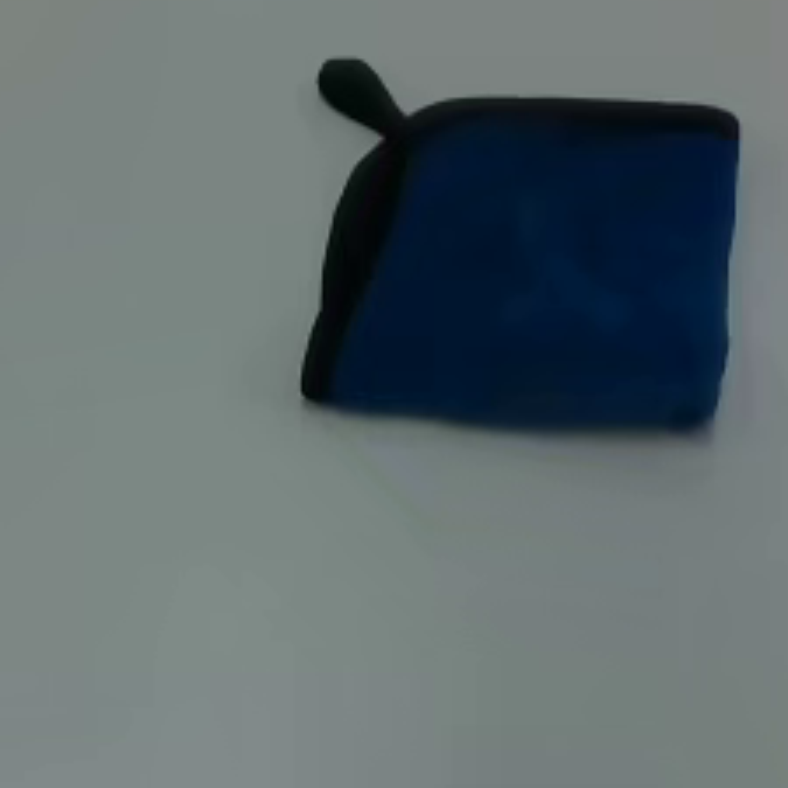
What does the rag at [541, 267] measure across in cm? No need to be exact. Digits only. 11
